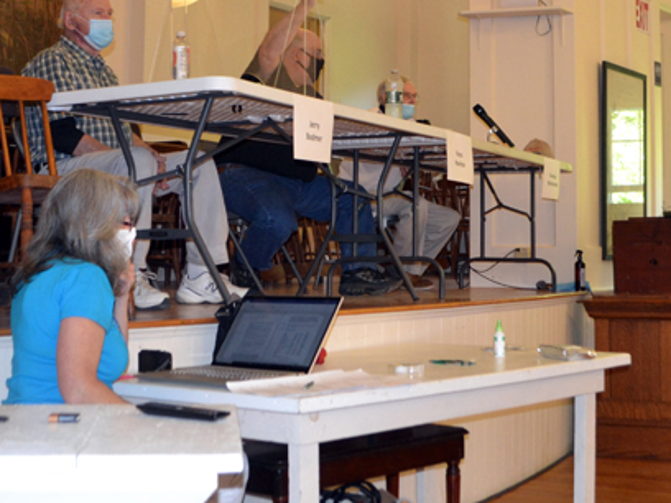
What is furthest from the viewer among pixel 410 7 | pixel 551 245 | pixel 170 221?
pixel 410 7

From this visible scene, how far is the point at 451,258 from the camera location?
6.56 metres

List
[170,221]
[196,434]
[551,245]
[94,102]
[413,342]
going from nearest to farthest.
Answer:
1. [196,434]
2. [94,102]
3. [413,342]
4. [170,221]
5. [551,245]

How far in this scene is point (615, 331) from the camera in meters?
5.51

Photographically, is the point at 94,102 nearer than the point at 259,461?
No

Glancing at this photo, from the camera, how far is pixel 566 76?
21.6 ft

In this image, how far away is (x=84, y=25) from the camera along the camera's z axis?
3.75 meters

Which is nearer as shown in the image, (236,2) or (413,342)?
(413,342)

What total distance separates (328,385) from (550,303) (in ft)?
10.6

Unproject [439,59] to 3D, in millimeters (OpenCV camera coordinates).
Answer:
(973, -1802, 9861)

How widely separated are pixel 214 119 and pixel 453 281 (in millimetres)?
3179

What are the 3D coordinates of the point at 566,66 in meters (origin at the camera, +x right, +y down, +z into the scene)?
(1.42, -1.15, 6.58)

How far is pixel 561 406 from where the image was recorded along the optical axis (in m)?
5.36

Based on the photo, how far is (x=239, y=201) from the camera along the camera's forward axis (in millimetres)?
4313

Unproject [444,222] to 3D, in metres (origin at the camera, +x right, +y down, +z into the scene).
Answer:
(0.55, -0.15, 5.41)

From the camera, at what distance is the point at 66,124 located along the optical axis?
3.54m

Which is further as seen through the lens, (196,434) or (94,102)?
(94,102)

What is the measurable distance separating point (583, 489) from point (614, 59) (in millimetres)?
4516

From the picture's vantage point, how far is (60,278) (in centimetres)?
210

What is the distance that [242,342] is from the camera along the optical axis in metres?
2.60

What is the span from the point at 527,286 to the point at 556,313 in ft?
3.16

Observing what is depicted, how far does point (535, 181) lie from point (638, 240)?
105 cm

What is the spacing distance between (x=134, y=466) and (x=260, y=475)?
1522mm
